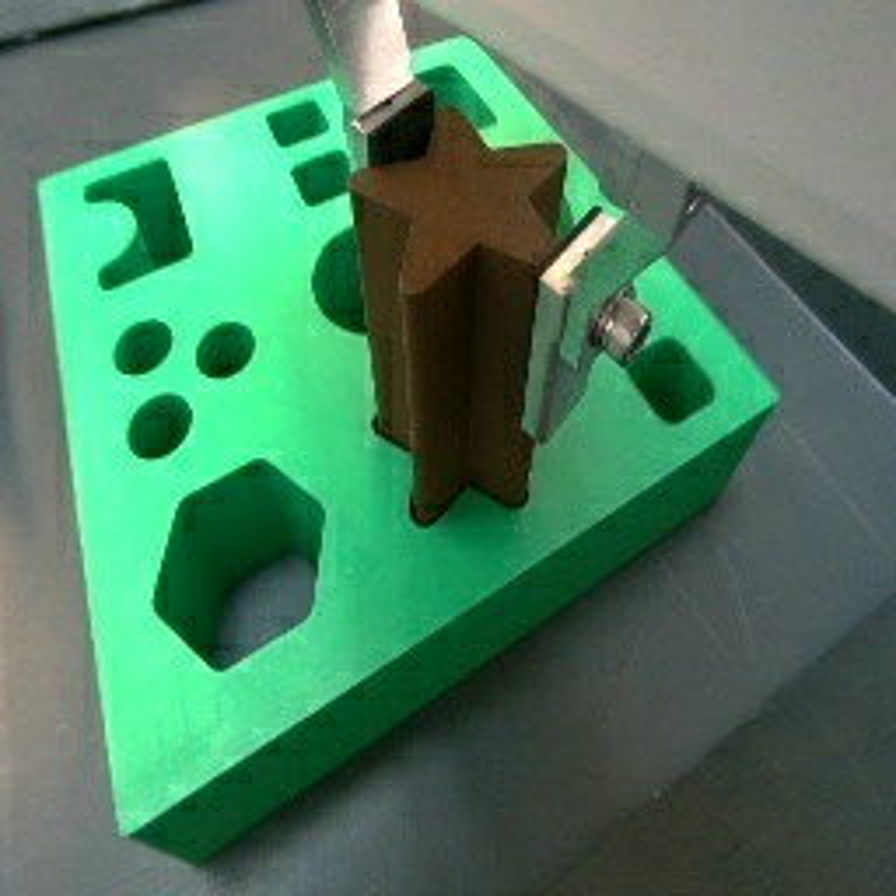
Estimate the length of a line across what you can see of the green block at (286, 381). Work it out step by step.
Actual size ≈ 23.9 cm
Edge pixels: (124, 151), (483, 660)
Size in pixels = √((483 - 124)² + (660 - 151)²) = 623 px
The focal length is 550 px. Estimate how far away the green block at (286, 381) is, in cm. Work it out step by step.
Depth = focal length × actual size / size in pixels = 550 × 23.9 / 623 = 21.1 cm
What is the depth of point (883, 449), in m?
0.245
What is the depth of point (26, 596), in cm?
21.3
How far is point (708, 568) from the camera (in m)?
0.219
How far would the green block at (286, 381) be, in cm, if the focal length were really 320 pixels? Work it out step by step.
Depth = focal length × actual size / size in pixels = 320 × 23.9 / 623 = 12.3 cm
